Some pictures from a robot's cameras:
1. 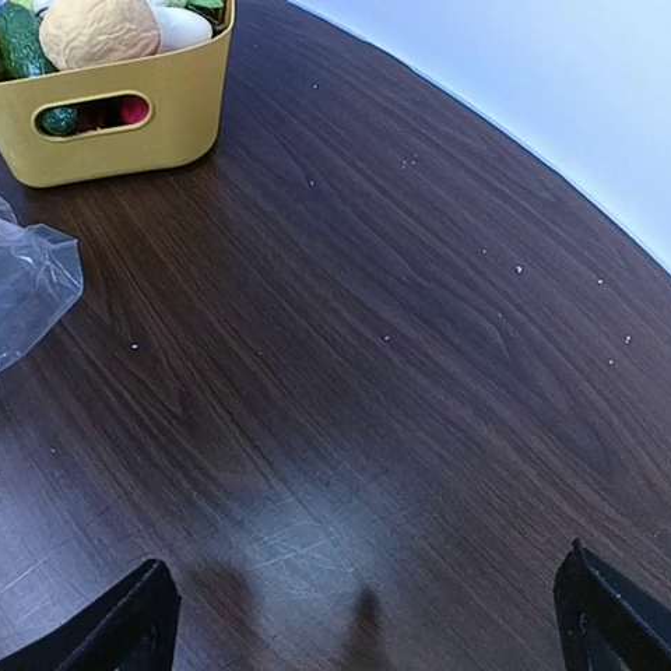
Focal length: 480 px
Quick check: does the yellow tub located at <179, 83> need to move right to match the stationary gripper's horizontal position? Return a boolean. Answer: True
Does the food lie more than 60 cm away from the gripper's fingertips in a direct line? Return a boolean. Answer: False
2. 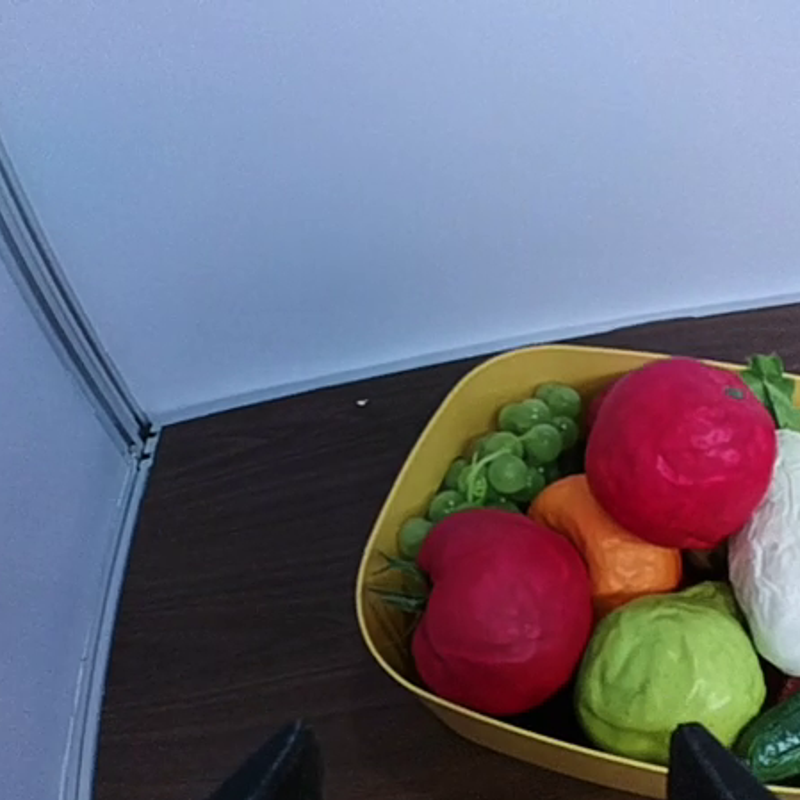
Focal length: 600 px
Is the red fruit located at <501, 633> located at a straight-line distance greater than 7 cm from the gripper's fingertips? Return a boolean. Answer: True
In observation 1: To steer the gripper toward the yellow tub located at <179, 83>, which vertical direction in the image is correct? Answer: up
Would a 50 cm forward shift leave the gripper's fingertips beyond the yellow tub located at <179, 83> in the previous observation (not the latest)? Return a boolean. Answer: True
